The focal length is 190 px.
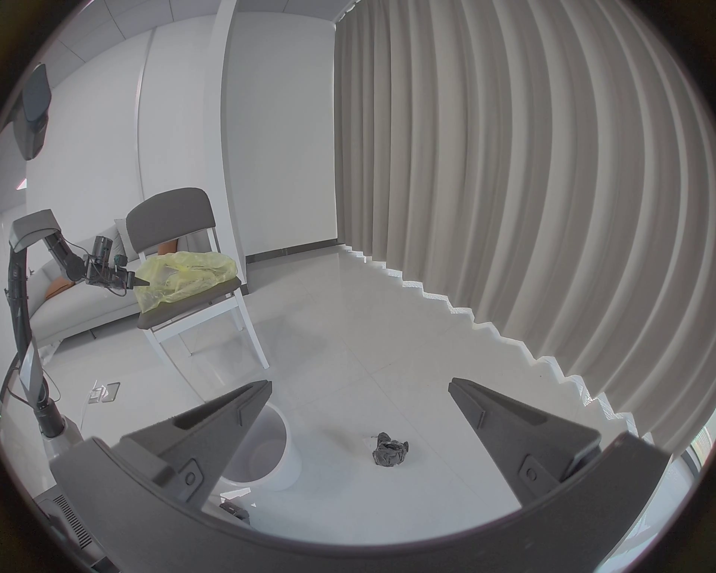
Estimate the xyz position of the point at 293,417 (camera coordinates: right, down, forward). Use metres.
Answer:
(-0.238, 0.481, 0.607)

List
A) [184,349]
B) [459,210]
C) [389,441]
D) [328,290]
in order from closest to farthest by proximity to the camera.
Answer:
1. [389,441]
2. [184,349]
3. [459,210]
4. [328,290]

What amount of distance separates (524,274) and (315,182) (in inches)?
83.28

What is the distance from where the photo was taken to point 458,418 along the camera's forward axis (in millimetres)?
578

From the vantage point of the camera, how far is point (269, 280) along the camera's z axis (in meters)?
1.61

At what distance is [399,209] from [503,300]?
0.98 m

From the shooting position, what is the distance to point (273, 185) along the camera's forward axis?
5.854ft

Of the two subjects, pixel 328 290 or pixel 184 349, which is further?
pixel 328 290

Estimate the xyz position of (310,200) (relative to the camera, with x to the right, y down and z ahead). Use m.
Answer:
(-0.547, -0.989, 2.052)

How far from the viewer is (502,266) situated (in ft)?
2.75

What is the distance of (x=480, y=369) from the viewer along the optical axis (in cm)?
76.6

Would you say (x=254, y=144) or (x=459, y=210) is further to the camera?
(x=254, y=144)

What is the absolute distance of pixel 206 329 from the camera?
3.313ft

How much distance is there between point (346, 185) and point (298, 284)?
121.1cm

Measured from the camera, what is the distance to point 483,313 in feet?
3.24

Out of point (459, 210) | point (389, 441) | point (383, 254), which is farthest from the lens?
point (383, 254)

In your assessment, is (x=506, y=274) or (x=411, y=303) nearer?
(x=506, y=274)

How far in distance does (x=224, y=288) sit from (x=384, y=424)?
72.5 centimetres

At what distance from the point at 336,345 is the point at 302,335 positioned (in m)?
0.21

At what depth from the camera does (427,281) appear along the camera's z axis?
1.31 meters

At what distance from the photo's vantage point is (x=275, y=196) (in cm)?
183.9

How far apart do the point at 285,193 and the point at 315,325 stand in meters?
1.56

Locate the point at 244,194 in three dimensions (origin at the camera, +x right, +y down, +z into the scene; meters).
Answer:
(-1.152, -0.943, 1.672)
